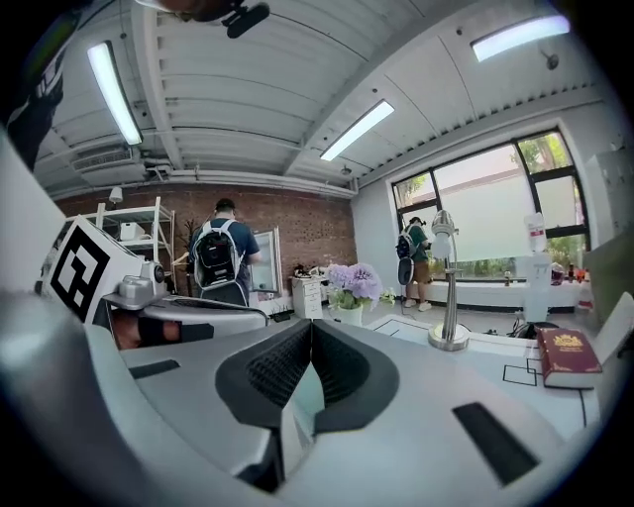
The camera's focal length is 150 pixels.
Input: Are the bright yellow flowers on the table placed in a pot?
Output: The flowers are light purple, not yellow.
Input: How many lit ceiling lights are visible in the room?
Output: Three ceiling lights.
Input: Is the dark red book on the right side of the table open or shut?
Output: The dark red book is shut.
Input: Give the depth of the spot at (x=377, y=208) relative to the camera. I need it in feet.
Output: 10.2ft
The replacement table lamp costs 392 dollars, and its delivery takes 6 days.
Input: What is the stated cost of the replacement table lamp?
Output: The replacement table lamp costs 392 dollars.
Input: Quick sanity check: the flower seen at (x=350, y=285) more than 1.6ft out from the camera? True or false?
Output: false
